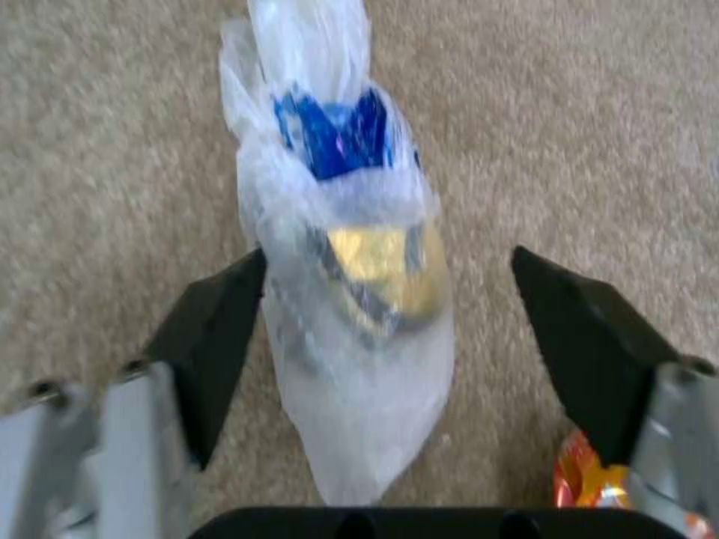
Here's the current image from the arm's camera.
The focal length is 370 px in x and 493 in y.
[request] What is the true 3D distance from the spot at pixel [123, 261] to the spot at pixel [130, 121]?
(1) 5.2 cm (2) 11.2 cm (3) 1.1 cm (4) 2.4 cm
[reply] 1
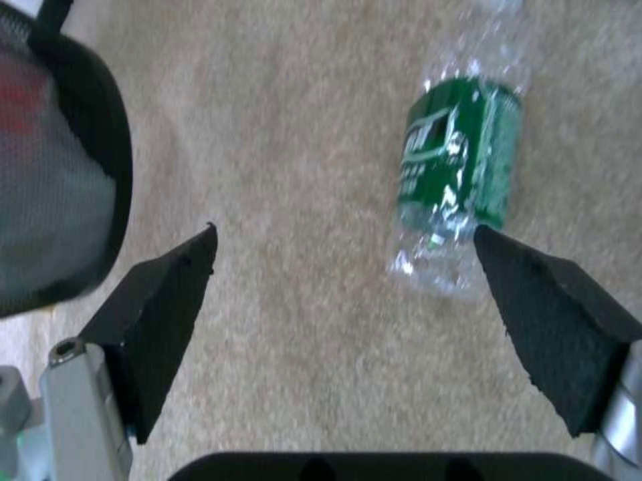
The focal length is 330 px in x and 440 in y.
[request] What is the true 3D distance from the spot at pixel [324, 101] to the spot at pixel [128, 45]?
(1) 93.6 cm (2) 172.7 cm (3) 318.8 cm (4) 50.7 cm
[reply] 4
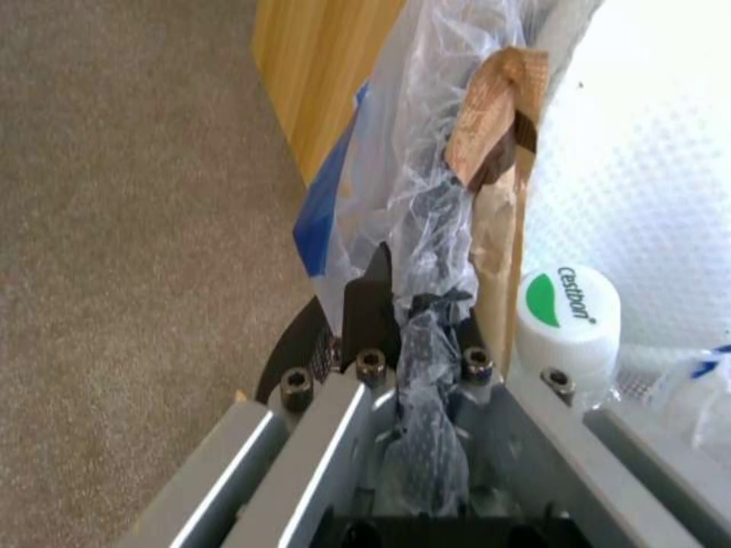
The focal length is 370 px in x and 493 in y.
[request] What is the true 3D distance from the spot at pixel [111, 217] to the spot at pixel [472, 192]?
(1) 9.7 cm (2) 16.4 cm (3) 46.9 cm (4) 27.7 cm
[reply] 3
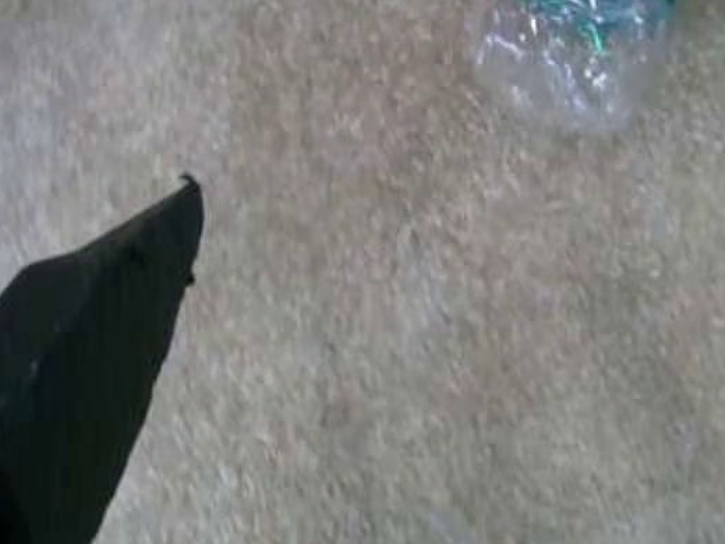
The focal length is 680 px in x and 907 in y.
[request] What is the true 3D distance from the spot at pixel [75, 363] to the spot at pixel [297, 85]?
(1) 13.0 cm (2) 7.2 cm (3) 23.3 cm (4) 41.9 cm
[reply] 3
